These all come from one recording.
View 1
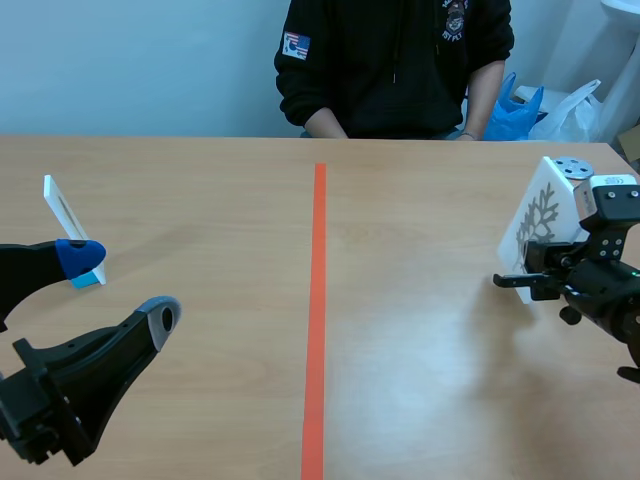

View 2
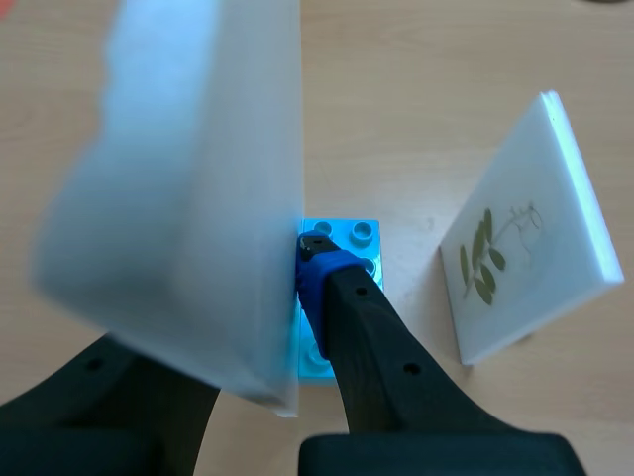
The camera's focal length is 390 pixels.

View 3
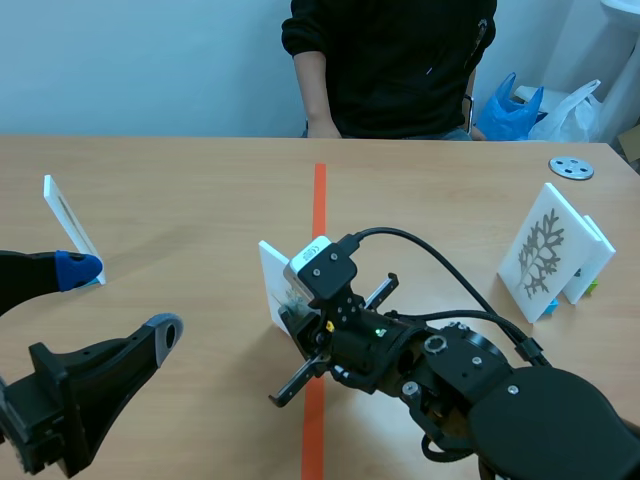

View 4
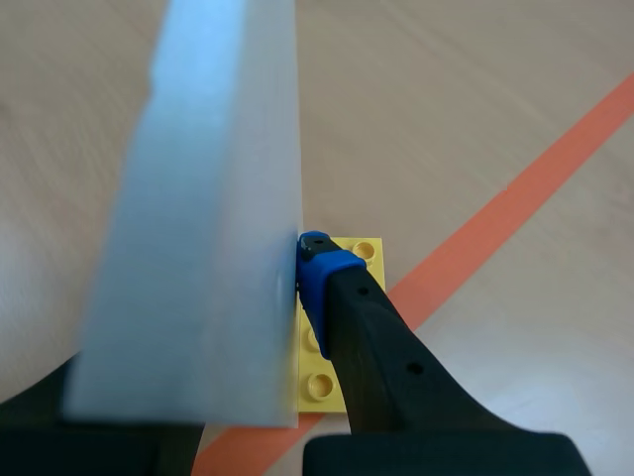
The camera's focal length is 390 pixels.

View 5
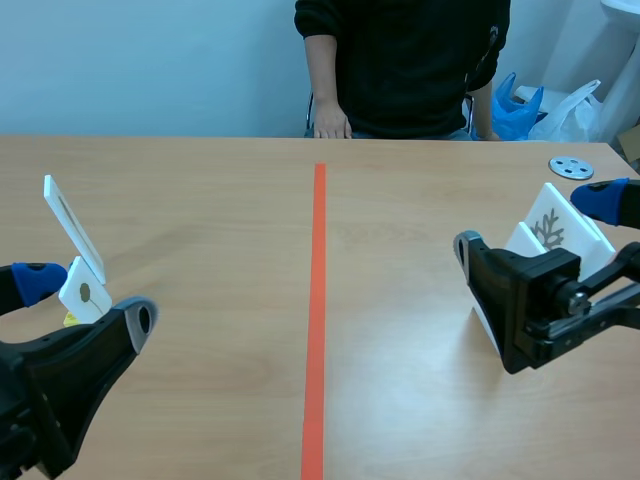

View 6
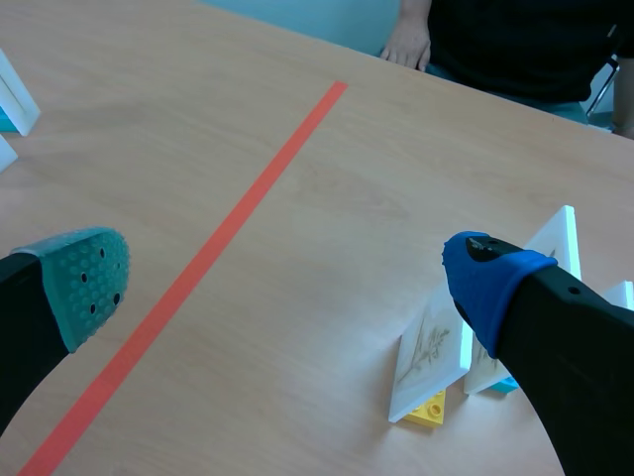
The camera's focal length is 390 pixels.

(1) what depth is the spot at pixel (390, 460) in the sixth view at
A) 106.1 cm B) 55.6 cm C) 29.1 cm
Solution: C
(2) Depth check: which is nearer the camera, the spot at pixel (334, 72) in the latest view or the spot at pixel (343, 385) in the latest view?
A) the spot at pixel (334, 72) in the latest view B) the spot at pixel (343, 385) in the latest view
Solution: B
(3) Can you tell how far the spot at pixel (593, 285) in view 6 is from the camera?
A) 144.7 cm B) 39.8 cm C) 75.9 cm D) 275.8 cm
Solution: B
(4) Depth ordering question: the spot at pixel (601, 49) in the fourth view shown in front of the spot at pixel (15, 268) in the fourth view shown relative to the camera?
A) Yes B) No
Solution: B
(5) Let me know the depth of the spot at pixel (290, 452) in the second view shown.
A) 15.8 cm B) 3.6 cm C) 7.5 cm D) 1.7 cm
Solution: A
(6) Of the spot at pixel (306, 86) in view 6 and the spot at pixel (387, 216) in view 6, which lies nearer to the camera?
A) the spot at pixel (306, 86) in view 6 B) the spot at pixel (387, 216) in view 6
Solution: B
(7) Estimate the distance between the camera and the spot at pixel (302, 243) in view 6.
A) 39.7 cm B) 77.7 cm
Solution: A
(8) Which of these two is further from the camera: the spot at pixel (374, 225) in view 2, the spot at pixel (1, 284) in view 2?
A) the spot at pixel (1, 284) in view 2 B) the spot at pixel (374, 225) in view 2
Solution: A
